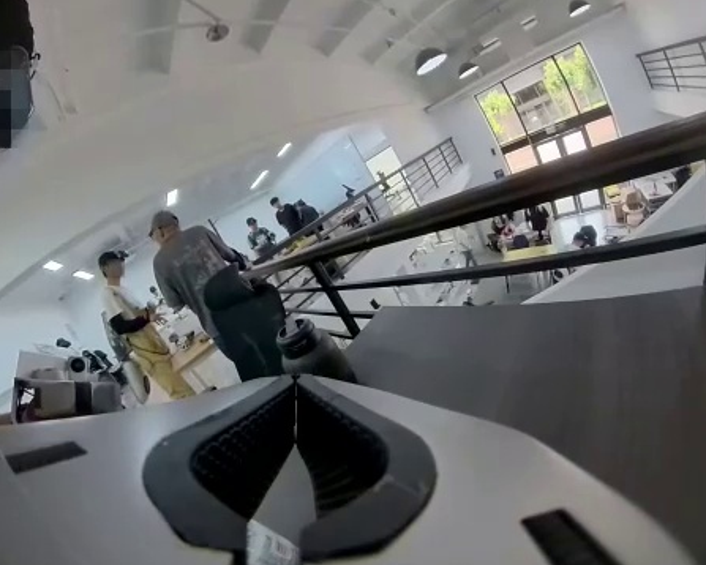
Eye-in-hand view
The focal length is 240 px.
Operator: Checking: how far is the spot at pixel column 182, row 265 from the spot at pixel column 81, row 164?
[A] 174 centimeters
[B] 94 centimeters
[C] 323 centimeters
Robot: [A] 174 centimeters
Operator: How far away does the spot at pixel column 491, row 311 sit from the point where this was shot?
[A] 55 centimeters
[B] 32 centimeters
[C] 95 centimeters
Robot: [A] 55 centimeters
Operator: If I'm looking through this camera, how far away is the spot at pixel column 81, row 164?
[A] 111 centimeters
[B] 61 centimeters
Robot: [A] 111 centimeters
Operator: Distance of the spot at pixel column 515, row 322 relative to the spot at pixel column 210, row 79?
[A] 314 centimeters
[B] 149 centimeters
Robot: [A] 314 centimeters
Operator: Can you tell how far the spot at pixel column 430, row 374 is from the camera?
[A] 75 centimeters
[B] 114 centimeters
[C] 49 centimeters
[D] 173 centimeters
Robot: [C] 49 centimeters
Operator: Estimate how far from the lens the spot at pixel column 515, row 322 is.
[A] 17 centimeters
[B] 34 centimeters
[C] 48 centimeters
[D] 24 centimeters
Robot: [C] 48 centimeters
